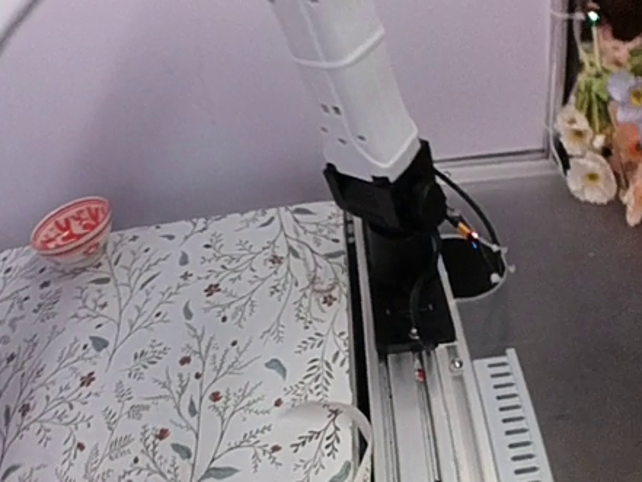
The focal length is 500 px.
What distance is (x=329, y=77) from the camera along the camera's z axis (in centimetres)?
30.8

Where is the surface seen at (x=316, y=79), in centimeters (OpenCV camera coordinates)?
(-0.2, -10.7, 31.7)

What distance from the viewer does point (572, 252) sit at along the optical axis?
1.567 ft

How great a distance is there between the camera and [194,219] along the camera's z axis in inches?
25.04

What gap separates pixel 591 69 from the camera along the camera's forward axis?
61.3cm

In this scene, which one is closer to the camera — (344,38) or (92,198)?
(344,38)

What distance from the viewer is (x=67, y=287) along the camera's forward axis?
56.0cm

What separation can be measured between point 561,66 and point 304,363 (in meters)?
0.474

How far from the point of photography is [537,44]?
21.80 inches

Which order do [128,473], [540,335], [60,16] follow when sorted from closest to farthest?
[128,473] → [540,335] → [60,16]

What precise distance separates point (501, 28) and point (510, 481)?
19.56 inches

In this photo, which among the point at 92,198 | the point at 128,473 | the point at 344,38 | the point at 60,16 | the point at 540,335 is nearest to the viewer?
the point at 344,38

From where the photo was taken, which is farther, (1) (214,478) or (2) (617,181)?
(2) (617,181)

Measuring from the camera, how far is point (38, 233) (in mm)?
579

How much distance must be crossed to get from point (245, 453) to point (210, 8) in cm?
47.1

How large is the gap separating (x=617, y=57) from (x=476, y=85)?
0.342 metres

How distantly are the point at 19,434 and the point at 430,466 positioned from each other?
0.372 metres

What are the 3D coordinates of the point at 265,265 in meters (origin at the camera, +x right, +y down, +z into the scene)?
(-0.060, 0.027, 0.537)

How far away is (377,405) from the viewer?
14.80 inches

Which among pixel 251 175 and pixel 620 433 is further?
pixel 251 175

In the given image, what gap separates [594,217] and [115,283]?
0.568 meters

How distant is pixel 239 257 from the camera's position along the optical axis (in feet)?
1.824

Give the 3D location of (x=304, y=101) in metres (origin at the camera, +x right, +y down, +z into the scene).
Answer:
(-0.018, -0.172, 0.597)
